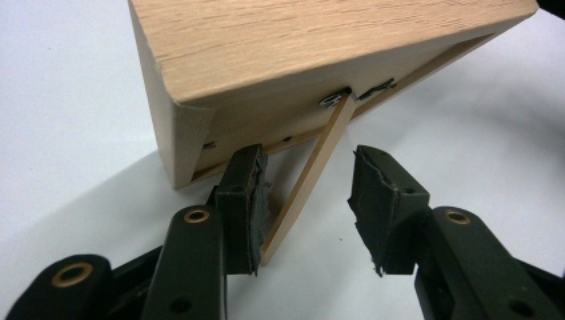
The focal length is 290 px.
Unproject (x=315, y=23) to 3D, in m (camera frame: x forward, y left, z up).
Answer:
(0.068, -0.008, 0.032)

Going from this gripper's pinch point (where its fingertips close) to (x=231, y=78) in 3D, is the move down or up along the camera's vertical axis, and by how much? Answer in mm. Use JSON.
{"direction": "up", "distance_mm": 18}

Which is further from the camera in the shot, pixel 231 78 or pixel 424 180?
pixel 424 180

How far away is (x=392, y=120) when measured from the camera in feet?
0.707

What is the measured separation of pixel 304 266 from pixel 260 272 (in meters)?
0.022

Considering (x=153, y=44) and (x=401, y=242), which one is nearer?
(x=153, y=44)

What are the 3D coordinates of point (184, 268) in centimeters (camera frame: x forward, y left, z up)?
(5.5, 1.9, -2.1)

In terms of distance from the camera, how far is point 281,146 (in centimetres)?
17.7

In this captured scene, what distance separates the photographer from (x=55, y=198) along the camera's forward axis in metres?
0.145

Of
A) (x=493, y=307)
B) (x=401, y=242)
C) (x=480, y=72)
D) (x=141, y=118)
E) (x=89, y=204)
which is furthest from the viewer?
(x=480, y=72)

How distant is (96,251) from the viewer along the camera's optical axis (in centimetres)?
13.4

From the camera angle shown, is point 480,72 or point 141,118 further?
point 480,72

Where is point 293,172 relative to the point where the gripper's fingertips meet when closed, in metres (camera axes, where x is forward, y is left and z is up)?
(0.065, 0.003, -0.006)

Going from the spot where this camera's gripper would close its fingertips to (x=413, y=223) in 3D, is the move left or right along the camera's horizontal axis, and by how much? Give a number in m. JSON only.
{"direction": "right", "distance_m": 0.024}

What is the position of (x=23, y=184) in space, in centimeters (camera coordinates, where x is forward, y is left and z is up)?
(14.6, 13.2, -1.2)

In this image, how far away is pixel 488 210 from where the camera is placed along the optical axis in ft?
0.605

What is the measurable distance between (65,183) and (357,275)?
0.159 metres

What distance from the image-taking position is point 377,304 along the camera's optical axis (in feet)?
0.464

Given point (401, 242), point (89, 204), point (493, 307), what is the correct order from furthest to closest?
point (89, 204), point (401, 242), point (493, 307)

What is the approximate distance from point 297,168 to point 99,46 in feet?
0.560

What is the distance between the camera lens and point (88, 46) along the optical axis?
0.207m

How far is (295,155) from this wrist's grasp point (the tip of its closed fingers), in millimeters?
72

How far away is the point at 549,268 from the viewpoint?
0.168 meters

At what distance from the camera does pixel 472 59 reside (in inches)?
11.09

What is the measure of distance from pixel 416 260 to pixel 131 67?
21.1cm

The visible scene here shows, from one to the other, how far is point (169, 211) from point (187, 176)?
43 mm

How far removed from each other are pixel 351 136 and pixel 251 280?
0.115 meters
